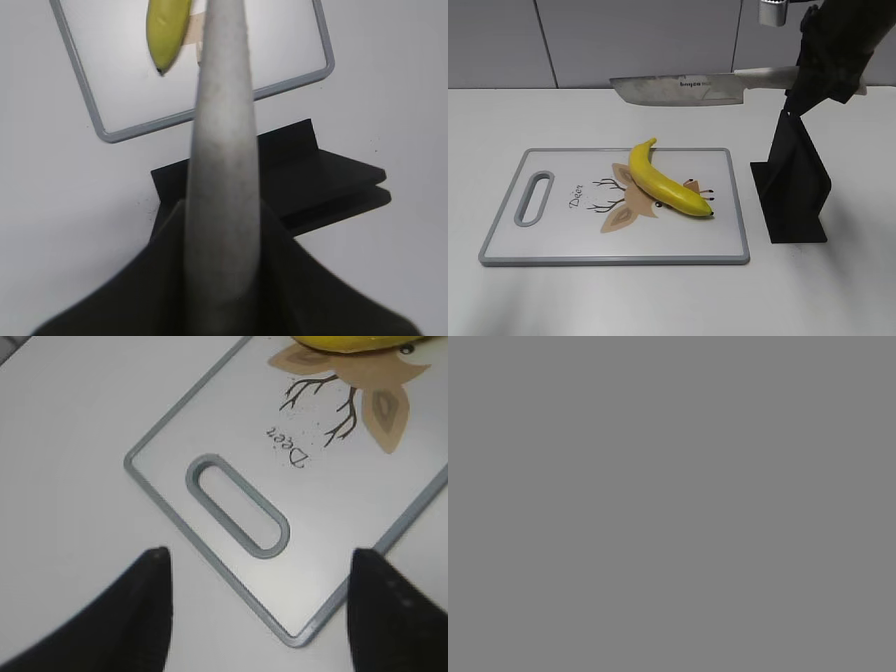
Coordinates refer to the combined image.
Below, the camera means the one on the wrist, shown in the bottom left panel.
The left/right gap between the gripper fingers and the board at 428,480 measures 13.2 cm to the right.
Depth-wise, along the approach, the board at 428,480 lies in front of the fingers by 24.4 cm.
